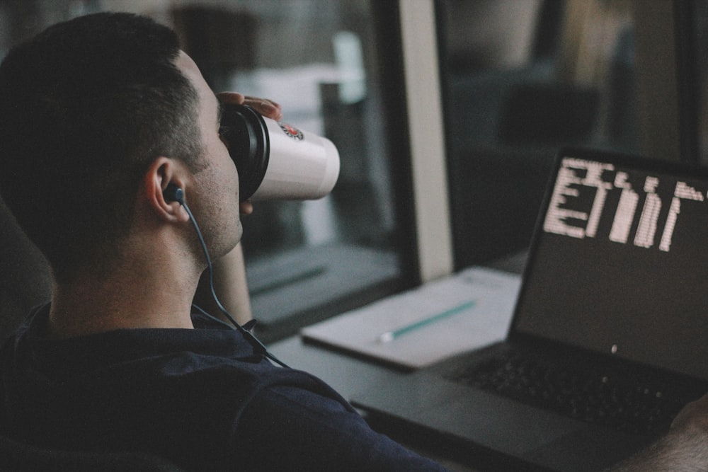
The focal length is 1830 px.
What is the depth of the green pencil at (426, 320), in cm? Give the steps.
Opposite edges: (377, 341), (476, 303)
Physical size parallel to the image plane: about 12.9 cm
Size in the image = sqrt((476 - 377)^2 + (341 - 303)^2) = 106 px
Distance from the camera = focal length * physical size / size in the image = 1830 * 12.9 / 106 = 222.7 cm
